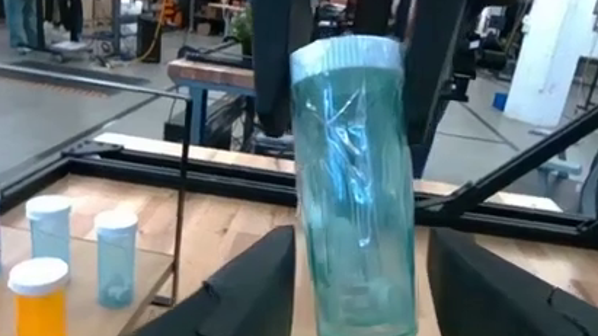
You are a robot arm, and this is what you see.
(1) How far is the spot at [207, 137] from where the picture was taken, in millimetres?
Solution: 1784 millimetres.
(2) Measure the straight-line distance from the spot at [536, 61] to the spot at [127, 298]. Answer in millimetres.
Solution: 4622 millimetres.
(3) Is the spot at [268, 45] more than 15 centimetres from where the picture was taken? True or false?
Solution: False.
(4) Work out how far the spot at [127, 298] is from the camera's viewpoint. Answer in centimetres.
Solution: 33 centimetres.
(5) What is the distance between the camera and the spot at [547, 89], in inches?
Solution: 166 inches.
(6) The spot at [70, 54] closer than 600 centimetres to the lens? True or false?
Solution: True.
